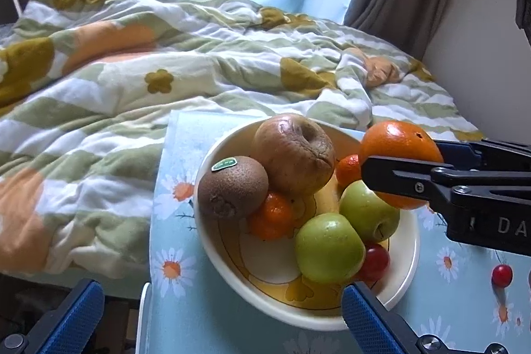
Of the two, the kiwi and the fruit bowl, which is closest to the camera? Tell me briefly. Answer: The kiwi sits closer.
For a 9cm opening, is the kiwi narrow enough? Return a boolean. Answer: True
